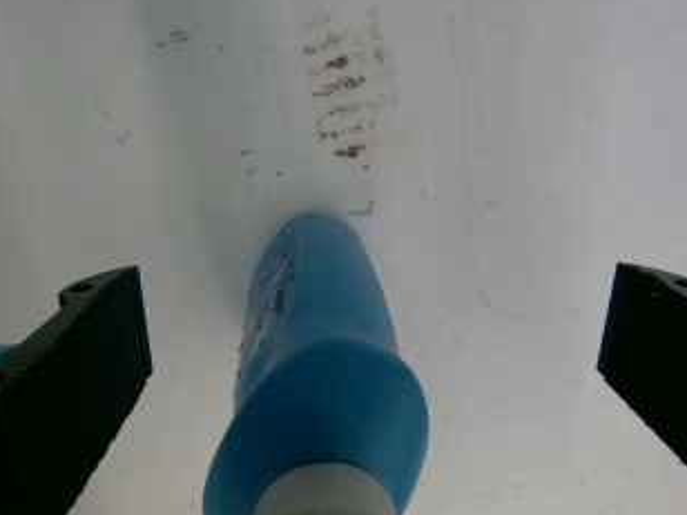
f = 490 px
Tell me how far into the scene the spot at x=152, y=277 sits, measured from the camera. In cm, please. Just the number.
27.0
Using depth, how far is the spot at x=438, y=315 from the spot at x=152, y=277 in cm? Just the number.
16.8
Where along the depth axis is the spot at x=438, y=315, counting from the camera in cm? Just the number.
29.4
